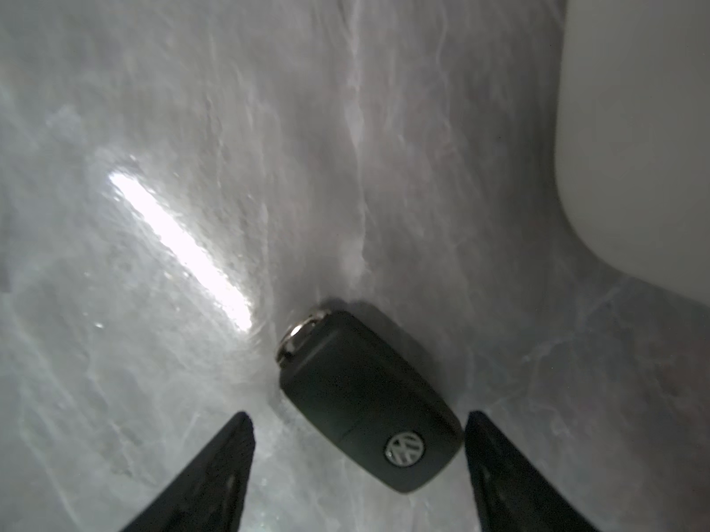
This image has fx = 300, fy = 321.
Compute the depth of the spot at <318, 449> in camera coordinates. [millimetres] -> 115 millimetres
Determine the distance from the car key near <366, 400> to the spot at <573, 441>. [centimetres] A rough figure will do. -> 9 centimetres
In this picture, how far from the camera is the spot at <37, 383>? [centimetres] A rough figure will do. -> 10 centimetres
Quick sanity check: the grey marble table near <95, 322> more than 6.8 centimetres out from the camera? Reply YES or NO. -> YES
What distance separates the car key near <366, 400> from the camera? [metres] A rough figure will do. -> 0.09 metres
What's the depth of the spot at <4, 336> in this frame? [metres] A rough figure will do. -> 0.10 metres
